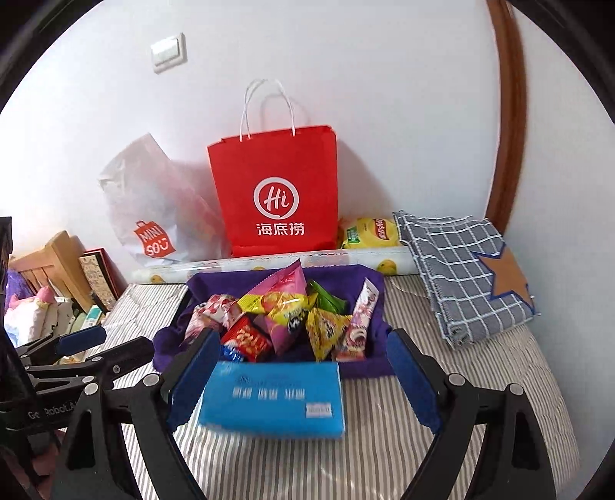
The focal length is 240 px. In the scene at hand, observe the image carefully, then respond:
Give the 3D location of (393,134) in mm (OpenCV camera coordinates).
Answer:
(195, -292, 434)

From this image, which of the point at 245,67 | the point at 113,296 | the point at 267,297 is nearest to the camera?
the point at 267,297

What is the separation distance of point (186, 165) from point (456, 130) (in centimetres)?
65.0

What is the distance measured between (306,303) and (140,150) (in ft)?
1.333

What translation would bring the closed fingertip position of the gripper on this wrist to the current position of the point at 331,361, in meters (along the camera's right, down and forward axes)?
(0.036, 0.088, 0.166)

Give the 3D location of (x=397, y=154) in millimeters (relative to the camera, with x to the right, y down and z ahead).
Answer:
(212, -256, 463)

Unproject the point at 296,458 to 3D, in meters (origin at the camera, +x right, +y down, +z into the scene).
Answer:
(-0.009, 0.220, 0.208)

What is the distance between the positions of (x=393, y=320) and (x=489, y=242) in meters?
0.316

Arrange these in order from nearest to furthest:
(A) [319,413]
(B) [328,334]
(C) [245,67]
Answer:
1. (A) [319,413]
2. (B) [328,334]
3. (C) [245,67]

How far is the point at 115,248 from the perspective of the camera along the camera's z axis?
0.634 meters

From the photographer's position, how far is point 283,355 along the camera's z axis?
0.329 metres

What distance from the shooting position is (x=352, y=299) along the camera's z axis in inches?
16.04

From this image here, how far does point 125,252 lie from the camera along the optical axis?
0.644m

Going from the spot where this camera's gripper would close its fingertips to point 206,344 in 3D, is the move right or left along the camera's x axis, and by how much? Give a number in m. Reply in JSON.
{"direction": "left", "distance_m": 0.045}

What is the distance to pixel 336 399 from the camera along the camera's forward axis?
0.218 m

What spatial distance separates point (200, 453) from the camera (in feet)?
0.674

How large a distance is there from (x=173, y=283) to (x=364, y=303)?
0.413 m

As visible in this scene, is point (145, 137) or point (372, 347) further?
point (145, 137)

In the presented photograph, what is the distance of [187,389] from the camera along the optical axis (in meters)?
0.072

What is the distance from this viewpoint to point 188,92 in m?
0.368

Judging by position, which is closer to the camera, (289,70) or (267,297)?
(267,297)

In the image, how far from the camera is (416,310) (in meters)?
0.385

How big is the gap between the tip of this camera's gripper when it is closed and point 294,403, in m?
0.136

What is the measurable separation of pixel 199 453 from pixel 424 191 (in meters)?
0.677

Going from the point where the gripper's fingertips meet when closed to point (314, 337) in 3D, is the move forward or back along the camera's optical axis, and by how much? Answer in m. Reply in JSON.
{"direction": "forward", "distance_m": 0.155}

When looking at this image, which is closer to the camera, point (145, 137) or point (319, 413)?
point (319, 413)

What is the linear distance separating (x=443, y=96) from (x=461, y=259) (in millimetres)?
370
